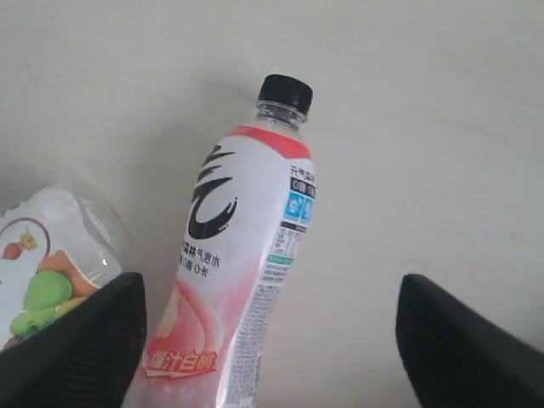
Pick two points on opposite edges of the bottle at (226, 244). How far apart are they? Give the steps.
Actual size ≈ 5.8 cm
Edges: (185, 232), (291, 263)
Size in the image = √((291 − 185)² + (263 − 232)²) = 110 px
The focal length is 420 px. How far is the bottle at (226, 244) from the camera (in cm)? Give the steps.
Depth = focal length × actual size ÷ size in the image = 420 × 5.8 ÷ 110 = 22.1 cm
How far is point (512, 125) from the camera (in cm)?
28.6
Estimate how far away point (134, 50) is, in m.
0.275
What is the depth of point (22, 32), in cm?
27.2
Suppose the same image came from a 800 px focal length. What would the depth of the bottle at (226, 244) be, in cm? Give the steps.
Depth = focal length × actual size ÷ size in the image = 800 × 5.8 ÷ 110 = 42.2 cm
